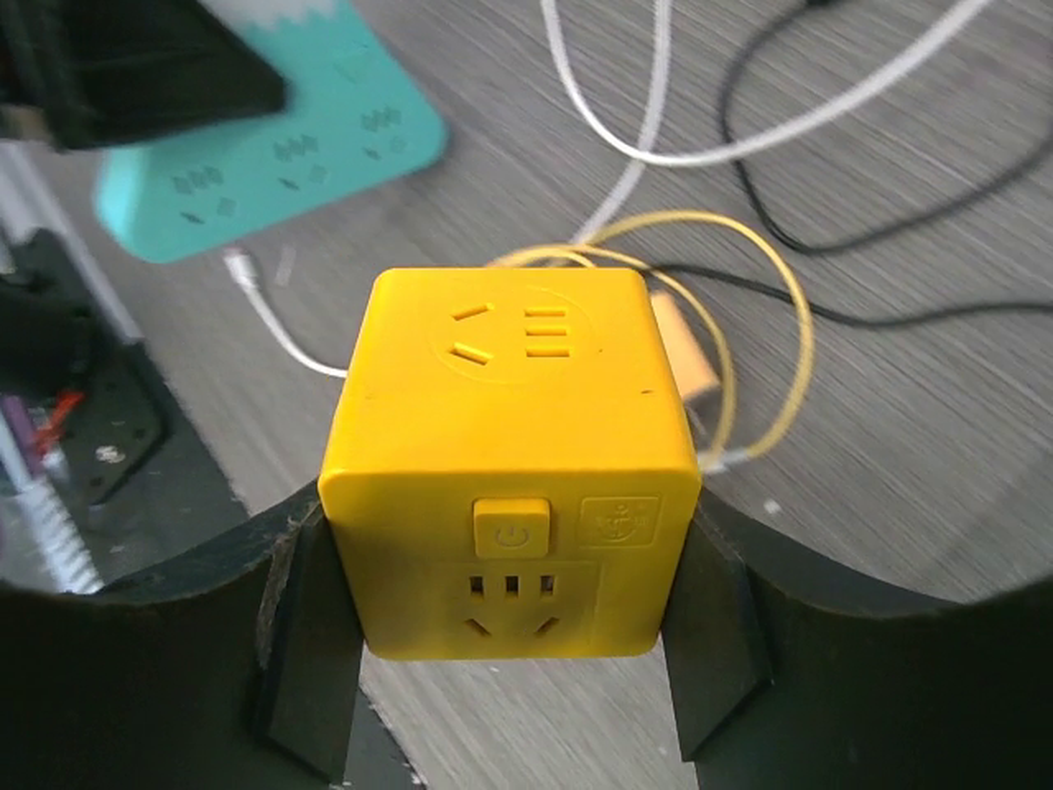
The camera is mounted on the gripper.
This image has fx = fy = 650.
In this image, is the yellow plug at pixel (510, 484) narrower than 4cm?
no
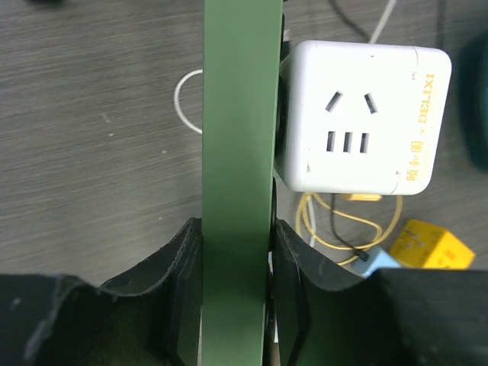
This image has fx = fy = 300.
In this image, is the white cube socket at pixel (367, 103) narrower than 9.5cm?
yes
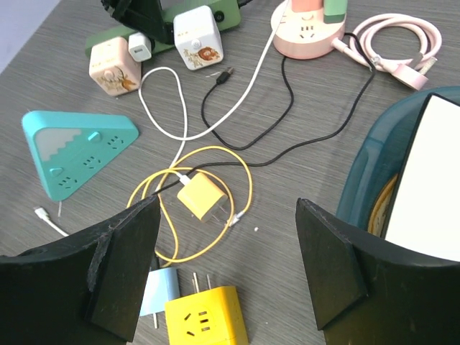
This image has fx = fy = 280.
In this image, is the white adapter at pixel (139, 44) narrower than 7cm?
yes
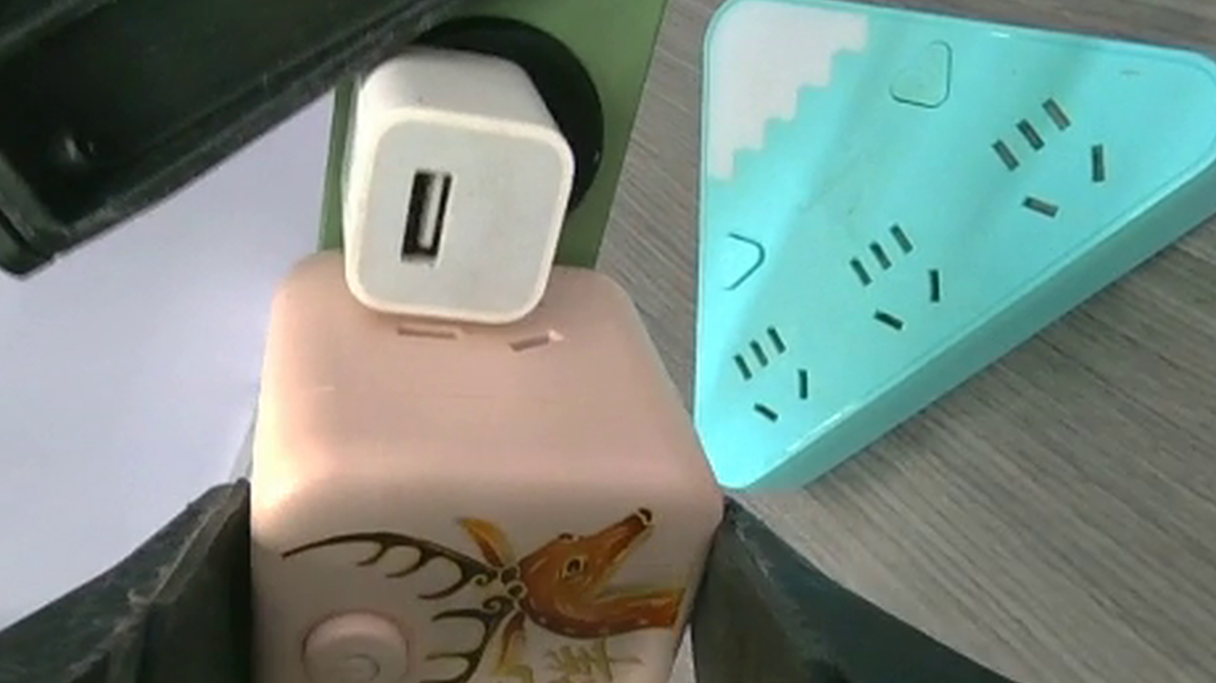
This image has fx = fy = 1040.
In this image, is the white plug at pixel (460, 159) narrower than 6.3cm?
yes
